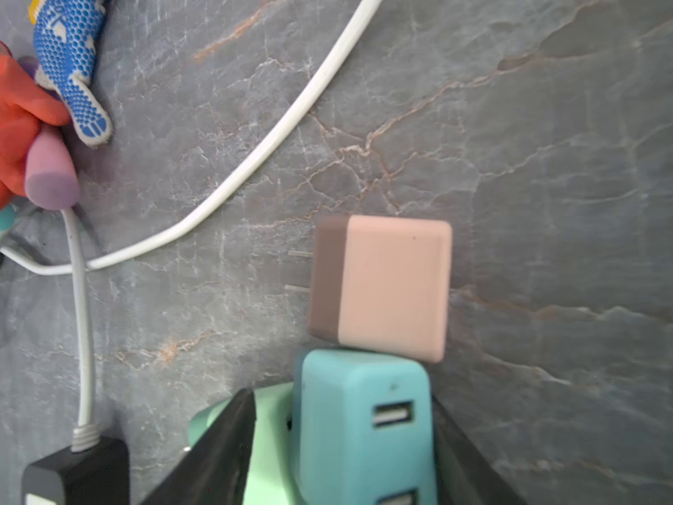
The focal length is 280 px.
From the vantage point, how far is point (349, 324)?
92 millimetres

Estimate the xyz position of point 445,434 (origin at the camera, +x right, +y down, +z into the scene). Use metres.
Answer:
(0.029, 0.046, 0.079)

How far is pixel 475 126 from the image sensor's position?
10.5 centimetres

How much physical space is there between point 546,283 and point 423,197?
0.160 ft

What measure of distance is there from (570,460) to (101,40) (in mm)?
369

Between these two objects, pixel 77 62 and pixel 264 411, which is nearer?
pixel 264 411

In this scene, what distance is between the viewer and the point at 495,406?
3.85 inches

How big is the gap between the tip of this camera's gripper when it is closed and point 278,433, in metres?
0.024

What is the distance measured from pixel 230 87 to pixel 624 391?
0.206 metres

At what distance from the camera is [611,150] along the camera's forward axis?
8.9cm

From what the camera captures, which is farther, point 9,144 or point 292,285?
point 9,144

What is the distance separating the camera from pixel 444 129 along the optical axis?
110mm

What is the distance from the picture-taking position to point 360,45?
0.415 ft

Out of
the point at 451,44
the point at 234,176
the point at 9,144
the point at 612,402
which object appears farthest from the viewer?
the point at 9,144

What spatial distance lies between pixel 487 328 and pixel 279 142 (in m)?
0.117

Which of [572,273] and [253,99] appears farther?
[253,99]

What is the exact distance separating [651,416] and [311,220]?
12.5cm

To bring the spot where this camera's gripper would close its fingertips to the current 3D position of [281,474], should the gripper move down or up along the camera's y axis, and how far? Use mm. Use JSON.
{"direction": "down", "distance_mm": 24}

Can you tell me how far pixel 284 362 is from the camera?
0.435 ft

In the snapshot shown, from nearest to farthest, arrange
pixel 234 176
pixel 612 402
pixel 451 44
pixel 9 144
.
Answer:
pixel 612 402 → pixel 451 44 → pixel 234 176 → pixel 9 144

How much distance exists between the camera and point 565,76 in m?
0.095

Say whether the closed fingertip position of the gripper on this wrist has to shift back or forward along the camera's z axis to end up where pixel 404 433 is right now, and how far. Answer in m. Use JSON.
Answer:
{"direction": "back", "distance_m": 0.020}

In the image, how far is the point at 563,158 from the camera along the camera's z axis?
0.094m

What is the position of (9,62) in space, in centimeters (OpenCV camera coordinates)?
(-28.8, -15.6, 24.0)

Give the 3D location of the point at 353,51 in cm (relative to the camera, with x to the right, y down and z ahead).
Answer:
(0.7, -8.7, 12.8)

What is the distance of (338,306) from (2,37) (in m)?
0.516

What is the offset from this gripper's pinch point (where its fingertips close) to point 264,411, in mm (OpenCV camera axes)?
(-24, 7, 10)
